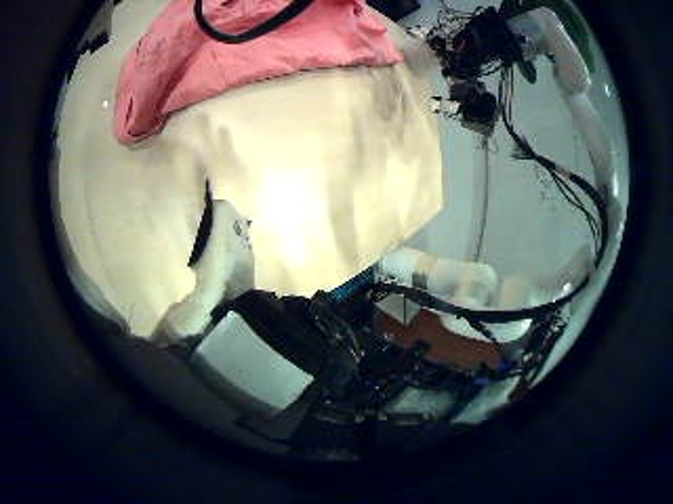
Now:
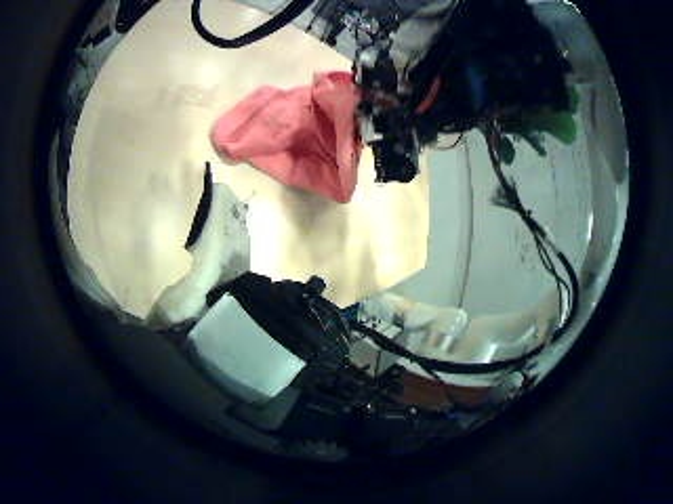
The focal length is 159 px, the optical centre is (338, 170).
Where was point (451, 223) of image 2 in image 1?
[464, 154]
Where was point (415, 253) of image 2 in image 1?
[431, 189]
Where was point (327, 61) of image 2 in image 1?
out of view
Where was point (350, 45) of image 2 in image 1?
out of view
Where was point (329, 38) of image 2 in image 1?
out of view
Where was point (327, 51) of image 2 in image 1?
out of view
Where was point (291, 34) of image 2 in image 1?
out of view
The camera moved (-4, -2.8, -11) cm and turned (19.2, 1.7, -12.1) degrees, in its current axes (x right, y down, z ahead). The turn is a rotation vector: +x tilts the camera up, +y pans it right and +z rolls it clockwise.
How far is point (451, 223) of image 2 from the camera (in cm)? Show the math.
Match in image 1: (464, 154)
Lens distortion: too large to triangulate
Depth by eye ≈ 94.0 cm
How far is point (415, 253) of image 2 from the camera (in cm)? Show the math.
Match in image 1: (431, 189)
Lens distortion: too large to triangulate
Depth by eye ≈ 58.2 cm
